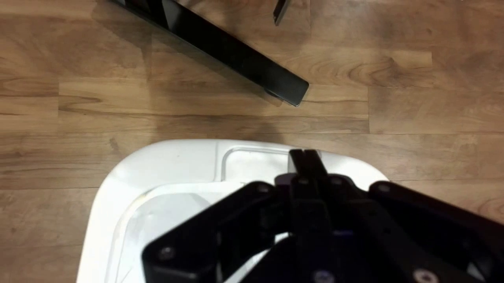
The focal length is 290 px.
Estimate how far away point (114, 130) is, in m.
0.80
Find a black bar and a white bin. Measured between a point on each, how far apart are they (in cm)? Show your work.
Black bar: pixel (244, 59), depth ~ 78.3 cm
White bin: pixel (169, 161), depth ~ 25.6 cm
Gap in the image plane ~ 24.7 cm
Depth gap = 78.3 - 25.6 = 52.7 cm
Distance = sqrt(gap in the image plane**2 + depth gap**2) = sqrt(24.7**2 + 52.7**2) = 58.2 cm
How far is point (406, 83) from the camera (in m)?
0.94
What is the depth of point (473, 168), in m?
0.96
